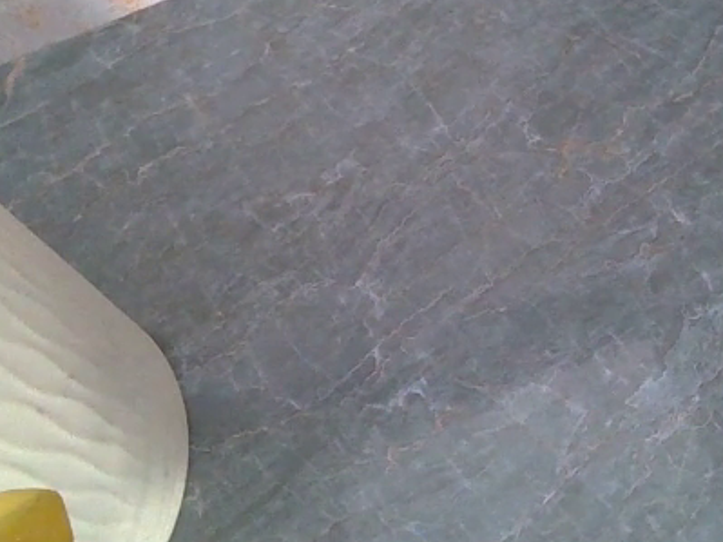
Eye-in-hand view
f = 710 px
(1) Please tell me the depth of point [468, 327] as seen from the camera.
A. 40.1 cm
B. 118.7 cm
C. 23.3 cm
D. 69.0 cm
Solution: A
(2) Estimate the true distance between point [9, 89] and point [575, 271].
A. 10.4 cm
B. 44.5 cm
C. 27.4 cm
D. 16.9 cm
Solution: B
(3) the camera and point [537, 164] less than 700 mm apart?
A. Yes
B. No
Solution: A
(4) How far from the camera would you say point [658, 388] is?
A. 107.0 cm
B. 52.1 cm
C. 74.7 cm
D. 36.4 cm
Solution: D
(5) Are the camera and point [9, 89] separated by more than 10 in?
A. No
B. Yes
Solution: B
